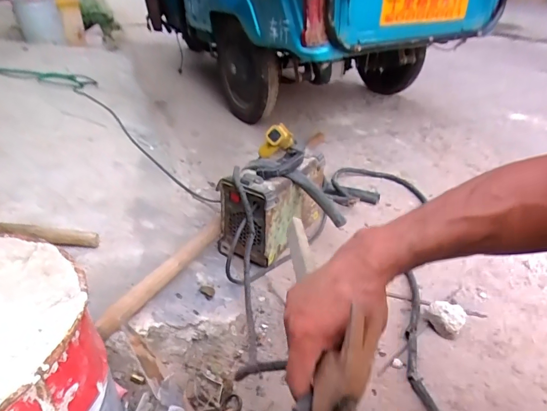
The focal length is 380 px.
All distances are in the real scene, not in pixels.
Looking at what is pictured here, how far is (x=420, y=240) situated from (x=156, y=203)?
0.87m

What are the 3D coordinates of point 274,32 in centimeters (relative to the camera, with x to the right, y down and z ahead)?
(0.5, -63.4, 141.4)

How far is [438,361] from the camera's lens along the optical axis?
2.186 ft

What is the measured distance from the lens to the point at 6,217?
0.90 m

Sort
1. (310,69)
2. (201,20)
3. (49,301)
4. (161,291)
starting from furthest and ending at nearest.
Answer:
(201,20) → (310,69) → (161,291) → (49,301)

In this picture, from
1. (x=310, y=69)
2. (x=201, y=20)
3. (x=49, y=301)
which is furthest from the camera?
(x=201, y=20)

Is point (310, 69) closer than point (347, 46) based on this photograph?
No

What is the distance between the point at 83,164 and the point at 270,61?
2.731ft

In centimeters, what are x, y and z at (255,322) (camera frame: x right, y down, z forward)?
(-3.6, 23.4, 76.8)

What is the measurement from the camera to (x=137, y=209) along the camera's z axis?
1.02 metres

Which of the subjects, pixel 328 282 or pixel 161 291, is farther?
pixel 161 291

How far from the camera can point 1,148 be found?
1180mm

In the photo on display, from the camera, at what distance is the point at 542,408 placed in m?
0.60

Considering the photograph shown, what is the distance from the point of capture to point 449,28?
4.574 ft

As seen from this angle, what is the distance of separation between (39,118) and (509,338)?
163.0 centimetres

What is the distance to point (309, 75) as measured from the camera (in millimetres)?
1706

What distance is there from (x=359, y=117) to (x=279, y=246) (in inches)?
44.75

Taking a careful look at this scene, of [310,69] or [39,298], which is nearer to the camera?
[39,298]

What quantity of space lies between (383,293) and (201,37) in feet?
7.29

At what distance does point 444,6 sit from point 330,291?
123.2 centimetres

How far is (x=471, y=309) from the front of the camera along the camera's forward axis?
2.524 feet

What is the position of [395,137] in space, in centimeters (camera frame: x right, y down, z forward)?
(52.5, -29.0, 165.0)

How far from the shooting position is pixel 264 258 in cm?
87.0
